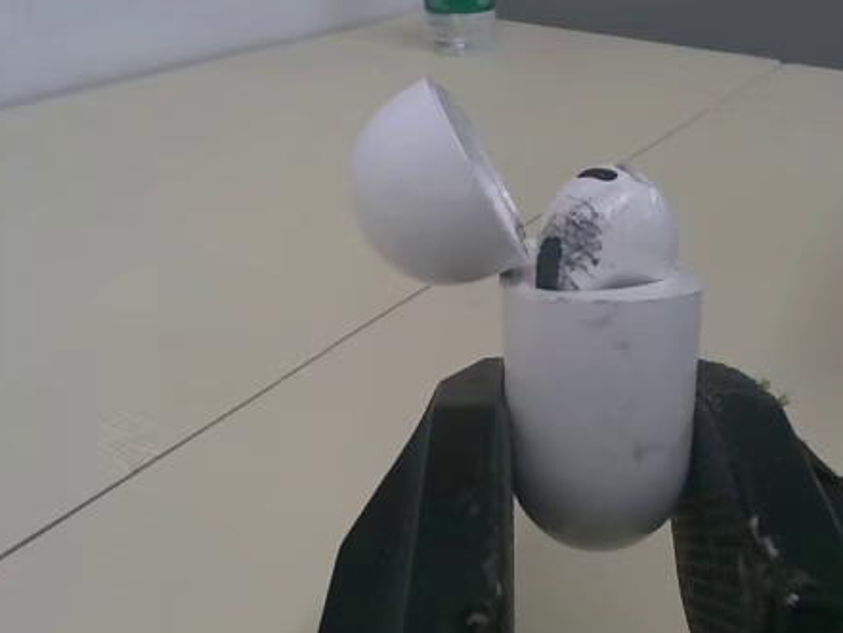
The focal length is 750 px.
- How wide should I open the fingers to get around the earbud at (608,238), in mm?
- 13 millimetres
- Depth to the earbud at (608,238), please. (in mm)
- 72 millimetres
